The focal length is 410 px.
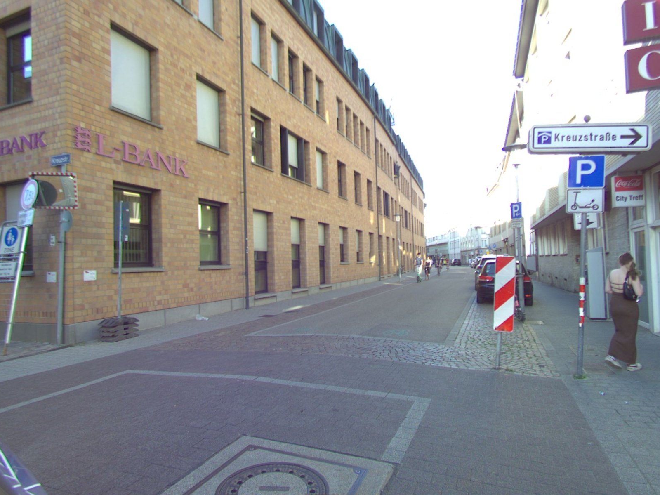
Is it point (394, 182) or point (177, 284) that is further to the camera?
point (394, 182)

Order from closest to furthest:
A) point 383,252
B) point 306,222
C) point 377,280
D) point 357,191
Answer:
point 306,222 → point 357,191 → point 377,280 → point 383,252

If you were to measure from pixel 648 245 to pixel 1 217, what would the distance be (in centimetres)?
1410

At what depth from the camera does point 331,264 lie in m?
22.0

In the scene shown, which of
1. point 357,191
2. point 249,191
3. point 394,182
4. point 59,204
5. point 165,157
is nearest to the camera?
point 59,204

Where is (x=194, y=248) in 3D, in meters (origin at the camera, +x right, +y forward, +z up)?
(-4.00, 12.08, -0.02)

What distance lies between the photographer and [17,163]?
911 centimetres

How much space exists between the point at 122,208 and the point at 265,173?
755cm

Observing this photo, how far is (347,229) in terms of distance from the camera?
2485 centimetres

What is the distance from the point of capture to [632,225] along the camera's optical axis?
9.05 meters

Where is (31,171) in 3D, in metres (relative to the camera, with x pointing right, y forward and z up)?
(-5.92, 8.09, 1.47)

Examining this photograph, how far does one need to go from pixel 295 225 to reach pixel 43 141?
11302 mm

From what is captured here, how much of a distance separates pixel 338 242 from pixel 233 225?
10.1m

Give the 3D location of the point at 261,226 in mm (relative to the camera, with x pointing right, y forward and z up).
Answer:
(-2715, 16170, 809)

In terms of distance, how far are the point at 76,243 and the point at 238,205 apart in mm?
6200

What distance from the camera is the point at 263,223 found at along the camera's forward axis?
53.7 ft

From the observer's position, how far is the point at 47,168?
337 inches

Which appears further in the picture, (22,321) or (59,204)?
(22,321)

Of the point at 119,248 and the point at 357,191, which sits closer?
the point at 119,248

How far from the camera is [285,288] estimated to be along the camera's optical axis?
17150mm

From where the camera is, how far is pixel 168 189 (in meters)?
11.2

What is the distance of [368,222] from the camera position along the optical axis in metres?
29.3

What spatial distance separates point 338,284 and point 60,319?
51.7 feet
